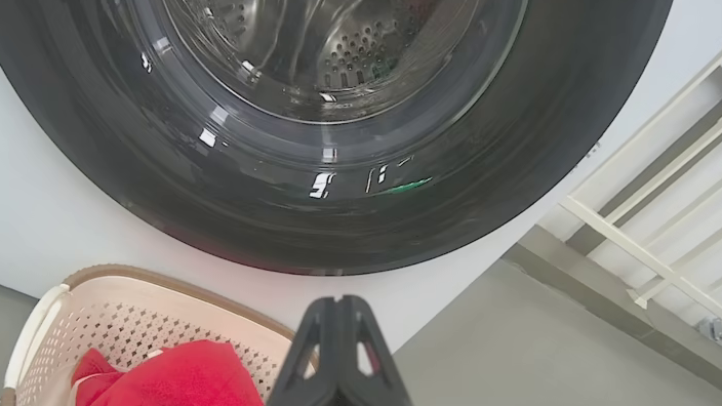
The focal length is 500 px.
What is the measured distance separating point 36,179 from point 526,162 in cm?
43.0

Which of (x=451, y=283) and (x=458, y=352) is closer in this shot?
(x=451, y=283)

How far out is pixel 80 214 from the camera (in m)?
0.461

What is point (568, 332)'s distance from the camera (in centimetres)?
137.9

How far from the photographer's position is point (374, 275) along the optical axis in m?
0.523

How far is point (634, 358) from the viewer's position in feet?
4.959

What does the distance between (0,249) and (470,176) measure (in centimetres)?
46.6

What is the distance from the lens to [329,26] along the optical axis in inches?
16.45

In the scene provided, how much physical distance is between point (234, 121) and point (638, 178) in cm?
151.4

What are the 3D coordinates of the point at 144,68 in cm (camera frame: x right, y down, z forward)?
(-17.0, -10.6, 38.6)

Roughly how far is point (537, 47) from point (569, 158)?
0.094 metres

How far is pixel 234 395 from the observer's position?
46.7 cm

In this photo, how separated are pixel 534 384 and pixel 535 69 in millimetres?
876

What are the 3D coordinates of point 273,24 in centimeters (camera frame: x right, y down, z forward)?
(-7.3, -14.9, 41.9)

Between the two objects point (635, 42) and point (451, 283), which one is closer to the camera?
point (635, 42)

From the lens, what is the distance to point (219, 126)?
1.402 ft

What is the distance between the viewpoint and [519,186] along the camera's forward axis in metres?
0.422

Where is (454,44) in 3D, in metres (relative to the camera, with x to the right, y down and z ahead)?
(0.075, -0.127, 0.408)

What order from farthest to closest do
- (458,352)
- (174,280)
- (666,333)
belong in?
(666,333)
(458,352)
(174,280)

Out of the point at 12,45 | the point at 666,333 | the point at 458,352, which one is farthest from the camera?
the point at 666,333

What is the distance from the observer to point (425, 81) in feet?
1.417

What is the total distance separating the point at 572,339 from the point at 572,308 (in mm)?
202

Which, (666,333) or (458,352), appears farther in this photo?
(666,333)
